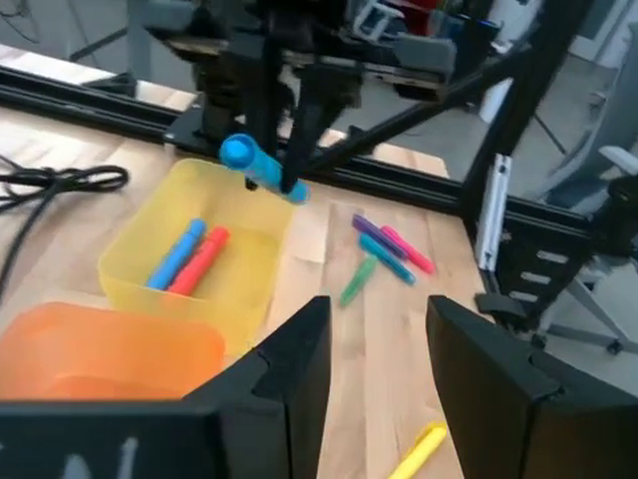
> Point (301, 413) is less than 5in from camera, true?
yes
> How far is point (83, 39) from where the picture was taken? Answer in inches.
Its depth is about 101.1in.
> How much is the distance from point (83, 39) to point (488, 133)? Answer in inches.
Roughly 108.3in in a straight line.
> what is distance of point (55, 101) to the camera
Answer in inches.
About 23.0in.
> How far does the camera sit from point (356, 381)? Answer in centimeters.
Estimated at 36.7cm.
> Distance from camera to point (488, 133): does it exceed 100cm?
no
